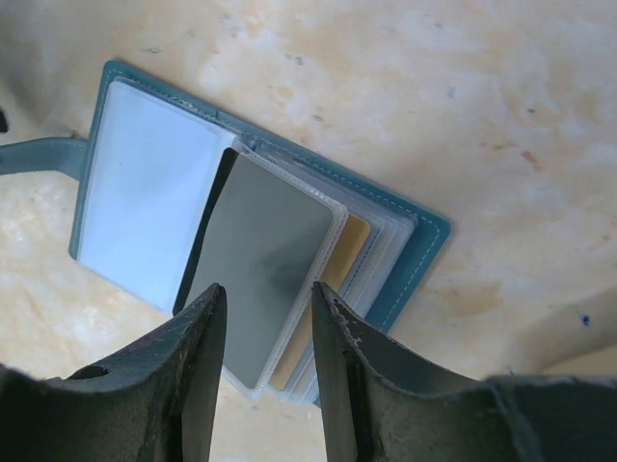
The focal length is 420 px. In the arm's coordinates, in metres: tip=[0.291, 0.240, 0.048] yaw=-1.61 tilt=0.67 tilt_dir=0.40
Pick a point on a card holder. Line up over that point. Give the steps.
Card holder: at (388, 269)
Where the gripper would land: (280, 278)
Gap right in the picture ≈ 0.040 m
Gap up in the picture ≈ 0.004 m
Picture right, in the arm's axes = (cos(yaw), sin(yaw)) = (cos(-1.61), sin(-1.61)) = (-0.039, -0.999)
Picture up, in the arm's axes = (-sin(yaw), cos(yaw)) = (0.999, -0.039)
Move = gap right × picture right + gap up × picture up = 0.040 × (-0.039, -0.999) + 0.004 × (0.999, -0.039) = (0.002, -0.040) m
New position = tip + move = (0.291, 0.240) + (0.002, -0.040) = (0.293, 0.200) m
Distance to move = √(0.002² + (-0.040)²) = 0.040 m
Already lined up (within 0.02 m)? 0.040 ≥ 0.02, so no
